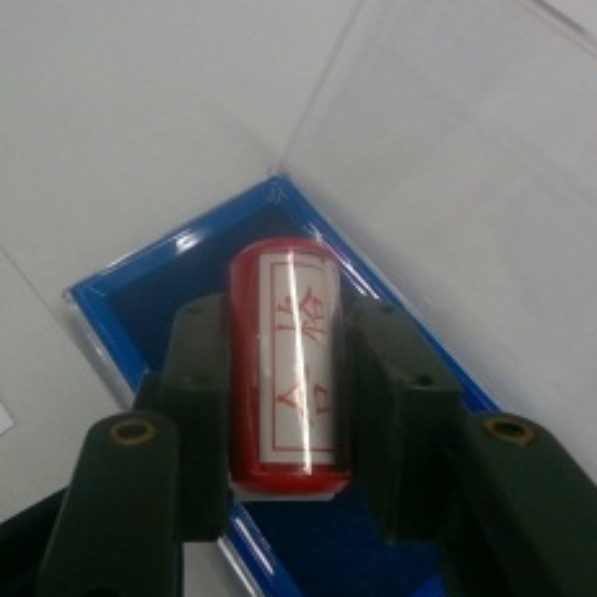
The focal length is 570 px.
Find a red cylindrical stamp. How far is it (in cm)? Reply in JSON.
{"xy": [284, 271], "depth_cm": 9.5}
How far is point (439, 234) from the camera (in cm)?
20.5
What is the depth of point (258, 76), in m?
0.242
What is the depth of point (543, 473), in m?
0.063
